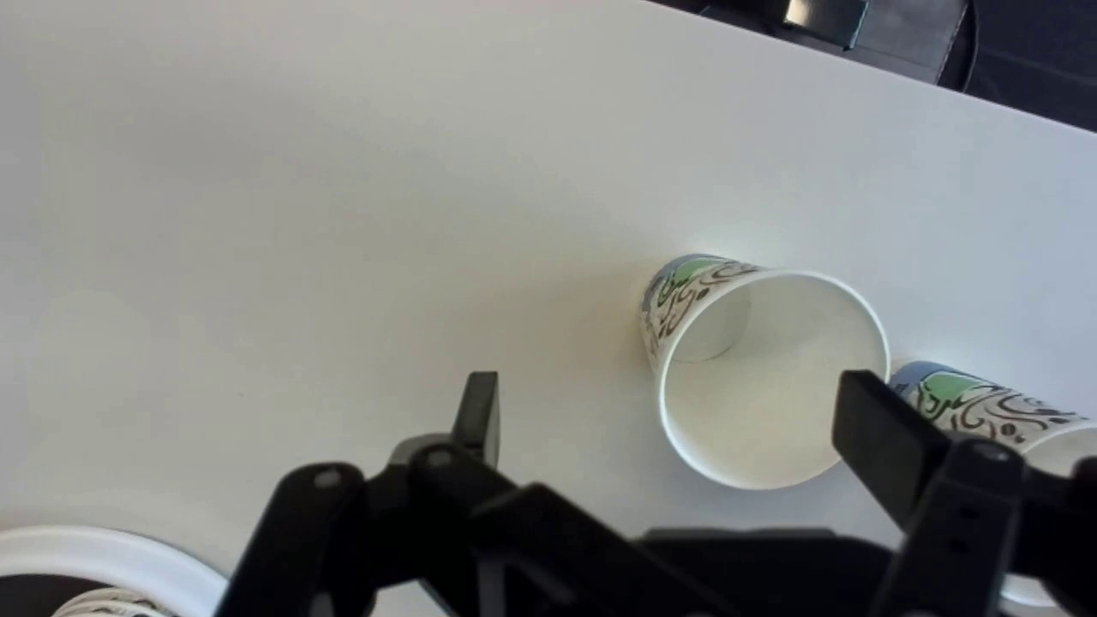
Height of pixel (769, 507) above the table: 0.0 centimetres
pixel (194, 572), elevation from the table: 1.5 centimetres
